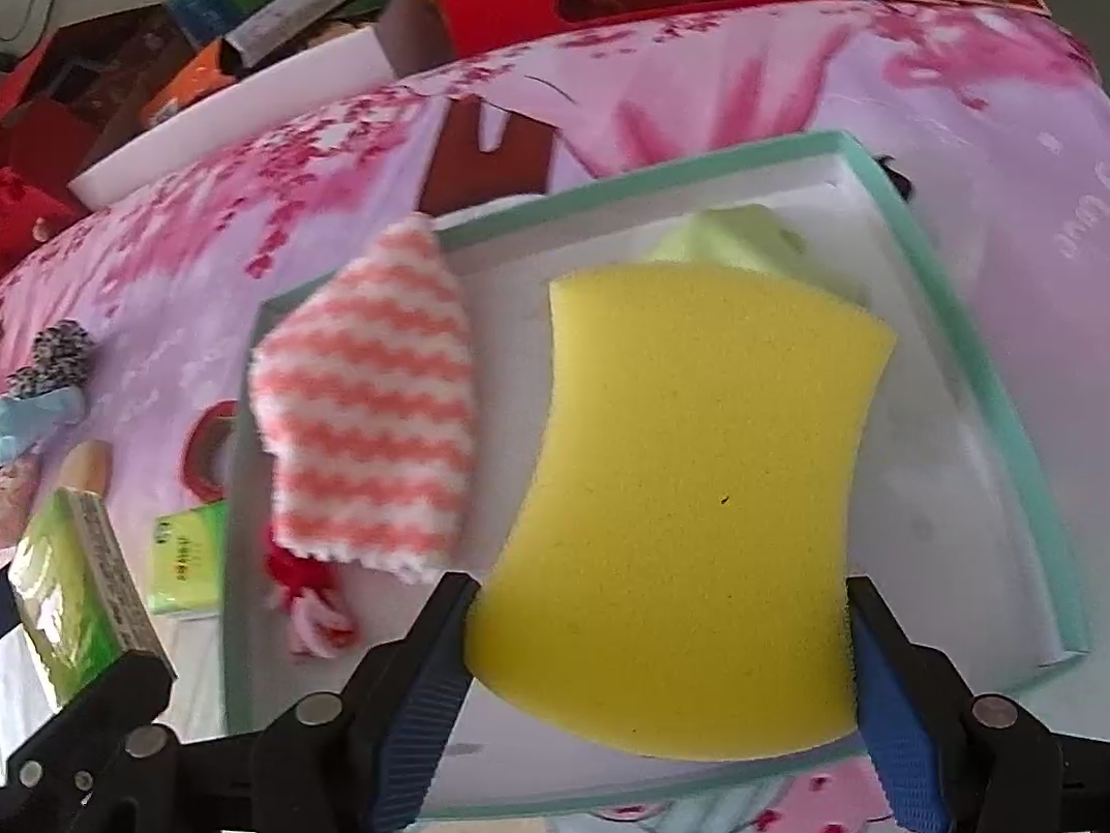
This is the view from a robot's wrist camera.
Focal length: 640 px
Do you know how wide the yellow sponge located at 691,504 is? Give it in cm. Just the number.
6.0
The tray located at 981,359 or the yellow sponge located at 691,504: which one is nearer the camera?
yellow sponge
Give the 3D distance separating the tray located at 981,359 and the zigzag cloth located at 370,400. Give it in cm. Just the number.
21.8
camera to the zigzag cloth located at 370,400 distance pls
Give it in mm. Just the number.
220
